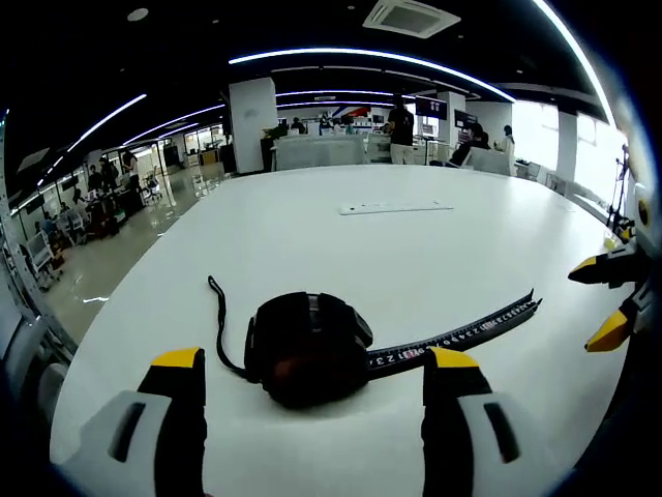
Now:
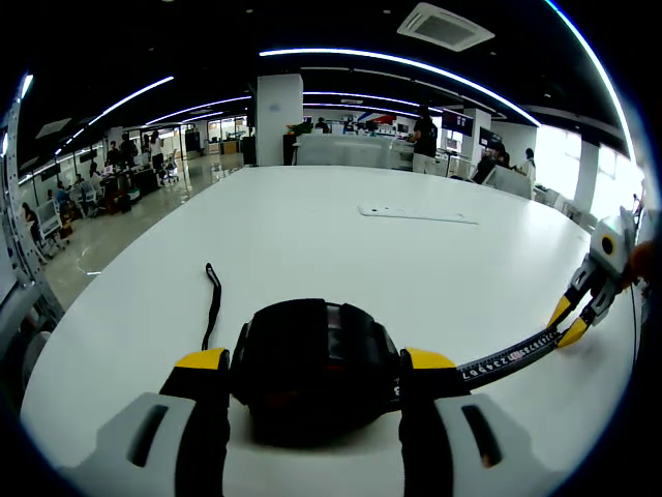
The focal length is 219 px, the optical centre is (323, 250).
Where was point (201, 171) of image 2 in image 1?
[183, 184]
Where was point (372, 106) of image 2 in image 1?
[346, 100]
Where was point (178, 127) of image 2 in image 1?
[155, 144]
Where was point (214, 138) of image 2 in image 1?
[192, 150]
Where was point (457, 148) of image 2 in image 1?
[434, 133]
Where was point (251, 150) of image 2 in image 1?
[231, 158]
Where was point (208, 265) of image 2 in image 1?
[210, 277]
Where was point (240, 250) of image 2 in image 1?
[236, 259]
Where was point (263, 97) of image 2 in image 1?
[236, 104]
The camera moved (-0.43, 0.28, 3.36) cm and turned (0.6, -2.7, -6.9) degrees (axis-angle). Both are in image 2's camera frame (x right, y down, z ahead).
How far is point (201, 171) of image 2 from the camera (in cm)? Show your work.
In image 1: (183, 184)
Lens distortion: too large to triangulate
Estimated depth ≈ 434.4 cm
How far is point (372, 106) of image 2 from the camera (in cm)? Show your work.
In image 1: (346, 100)
Lens distortion: too large to triangulate
Estimated depth ≈ 498.3 cm
